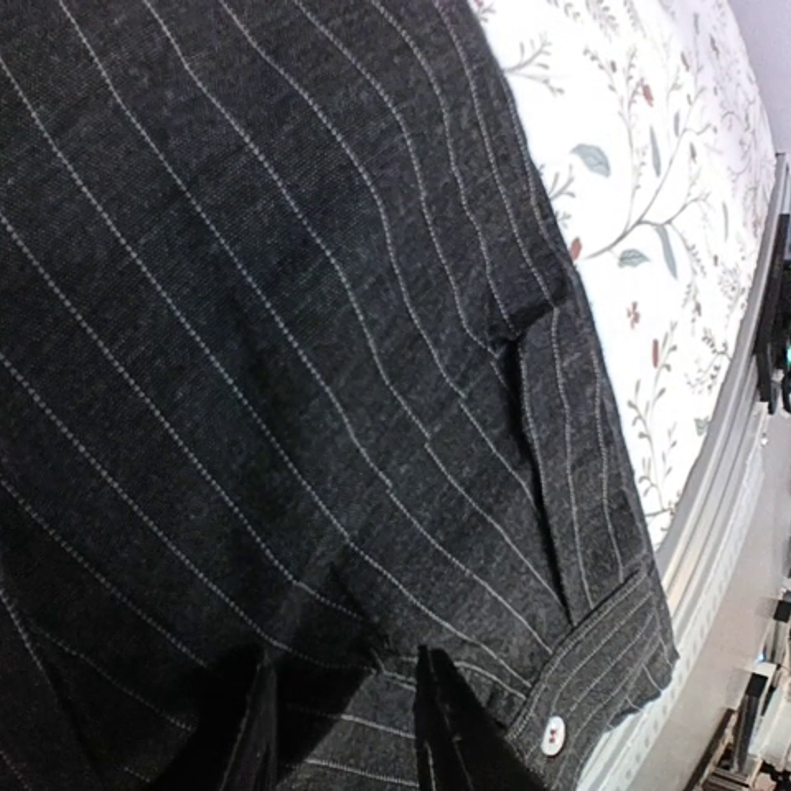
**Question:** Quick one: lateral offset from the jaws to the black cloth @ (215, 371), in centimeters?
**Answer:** Left 2.0 cm.

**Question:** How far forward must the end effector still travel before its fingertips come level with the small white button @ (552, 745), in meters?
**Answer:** 0.031 m.

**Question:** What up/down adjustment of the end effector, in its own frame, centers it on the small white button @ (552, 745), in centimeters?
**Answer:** Down 9.8 cm.

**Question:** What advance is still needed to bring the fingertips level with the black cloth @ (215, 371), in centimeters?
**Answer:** 1.4 cm.

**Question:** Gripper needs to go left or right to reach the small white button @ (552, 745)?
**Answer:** Right.

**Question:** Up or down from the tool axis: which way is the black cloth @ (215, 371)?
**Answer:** Up.

